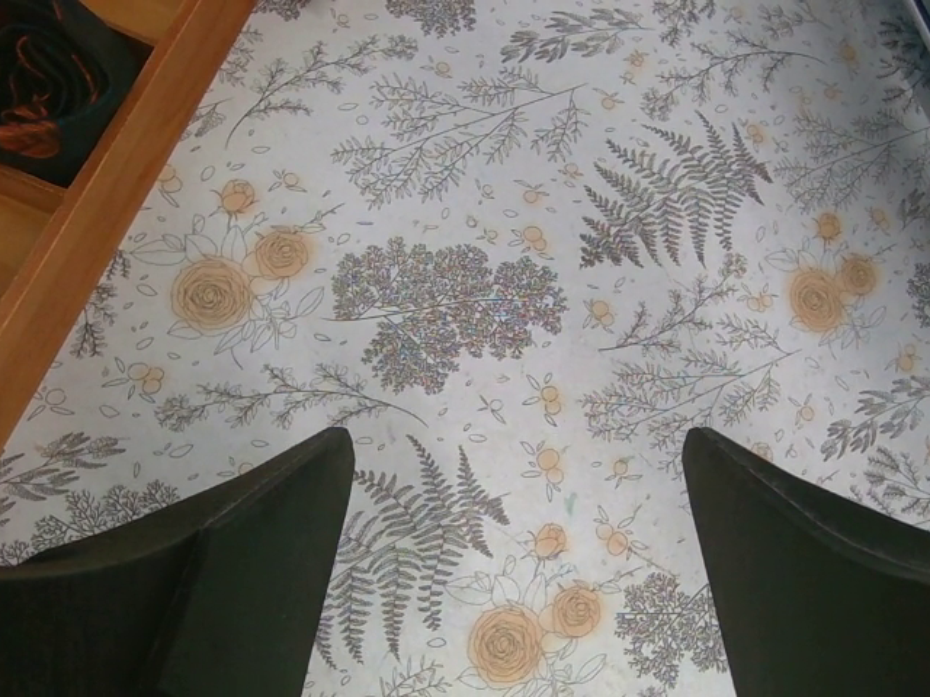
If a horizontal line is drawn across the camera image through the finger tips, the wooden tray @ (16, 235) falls above it.
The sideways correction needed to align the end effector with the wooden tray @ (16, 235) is 25 cm to the left.
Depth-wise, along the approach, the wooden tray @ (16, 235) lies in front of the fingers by 16 cm.
